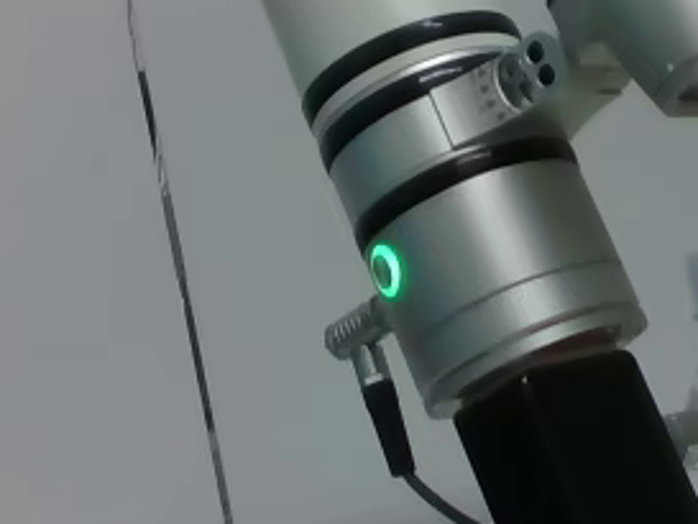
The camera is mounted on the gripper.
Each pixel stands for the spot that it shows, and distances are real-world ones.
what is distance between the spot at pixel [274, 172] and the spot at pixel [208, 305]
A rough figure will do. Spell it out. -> eight centimetres
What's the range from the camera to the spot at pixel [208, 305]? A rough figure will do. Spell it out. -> eighty-four centimetres
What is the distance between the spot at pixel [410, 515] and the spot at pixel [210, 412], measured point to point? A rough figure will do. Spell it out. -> thirteen centimetres
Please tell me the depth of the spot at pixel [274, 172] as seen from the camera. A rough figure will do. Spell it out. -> eighty-four centimetres
